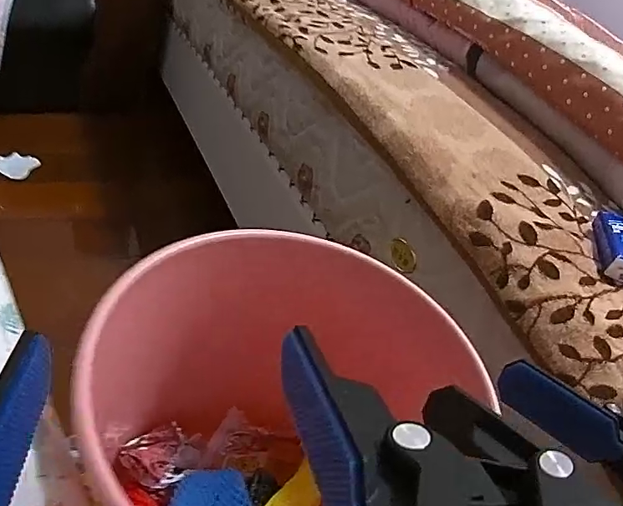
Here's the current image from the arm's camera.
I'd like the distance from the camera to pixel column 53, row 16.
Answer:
Looking through the camera, pixel column 53, row 16 is about 102.4 centimetres away.
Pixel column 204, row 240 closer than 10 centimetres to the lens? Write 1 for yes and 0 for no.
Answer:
0
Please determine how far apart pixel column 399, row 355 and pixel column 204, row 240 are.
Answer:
The straight-line distance between pixel column 399, row 355 and pixel column 204, row 240 is 15.0 centimetres.
